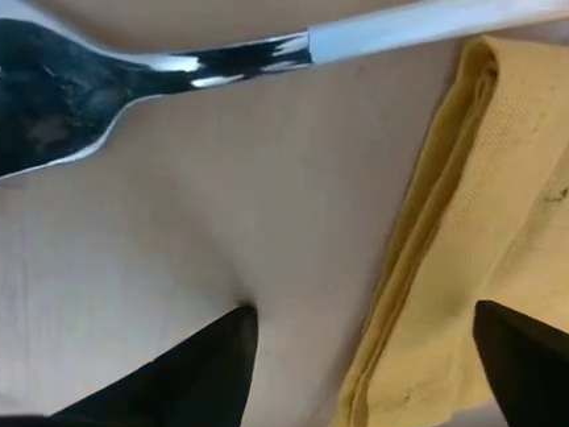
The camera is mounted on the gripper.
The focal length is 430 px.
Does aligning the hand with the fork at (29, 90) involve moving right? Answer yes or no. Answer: no
